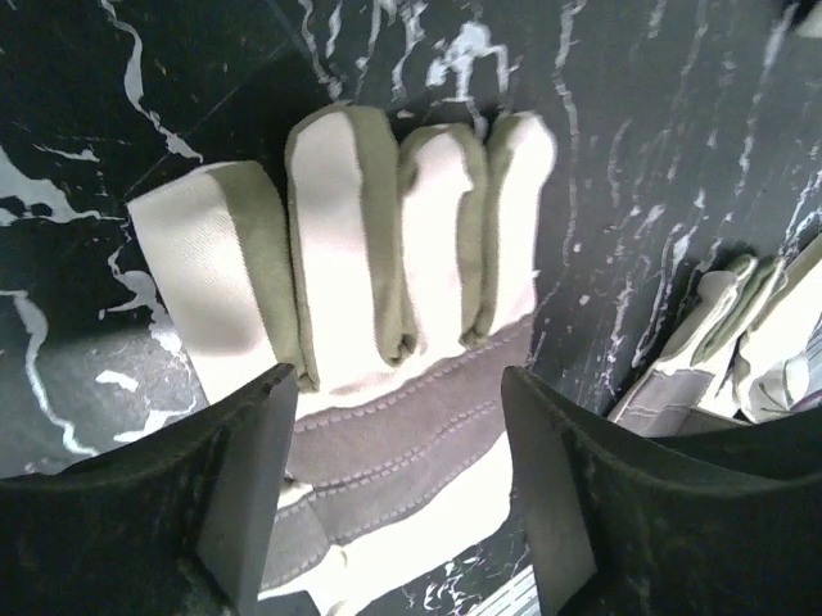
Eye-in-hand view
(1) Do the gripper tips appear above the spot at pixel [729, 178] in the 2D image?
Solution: no
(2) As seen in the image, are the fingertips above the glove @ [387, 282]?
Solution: no
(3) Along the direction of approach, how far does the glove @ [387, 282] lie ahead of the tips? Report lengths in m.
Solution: 0.030
